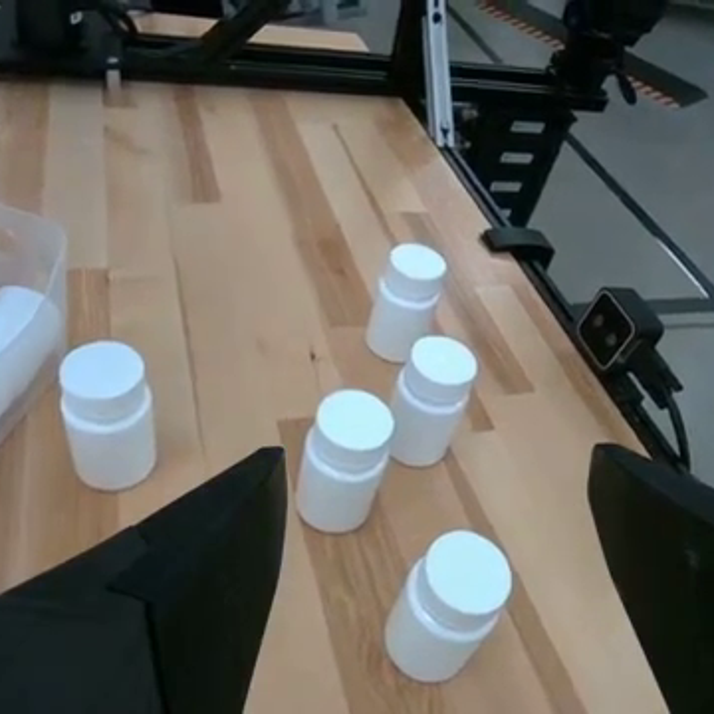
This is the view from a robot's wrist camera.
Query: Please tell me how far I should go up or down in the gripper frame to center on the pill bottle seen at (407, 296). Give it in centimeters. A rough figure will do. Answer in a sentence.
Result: The up/down offset of the pill bottle seen at (407, 296) from the tool axis, in the tool frame, is 4 cm down.
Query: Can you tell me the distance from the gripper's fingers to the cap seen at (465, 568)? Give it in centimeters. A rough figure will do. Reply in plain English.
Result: Straight-line range from the fingertips to the cap seen at (465, 568): 16 cm.
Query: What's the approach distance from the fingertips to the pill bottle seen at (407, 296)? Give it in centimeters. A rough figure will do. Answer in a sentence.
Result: The gripper's remaining advance to be level with the pill bottle seen at (407, 296) is 29 cm.
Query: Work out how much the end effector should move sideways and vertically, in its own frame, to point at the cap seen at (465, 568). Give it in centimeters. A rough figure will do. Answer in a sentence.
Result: The alignment correction needed for the cap seen at (465, 568) in the gripper's frame is 2 cm right and 11 cm down.
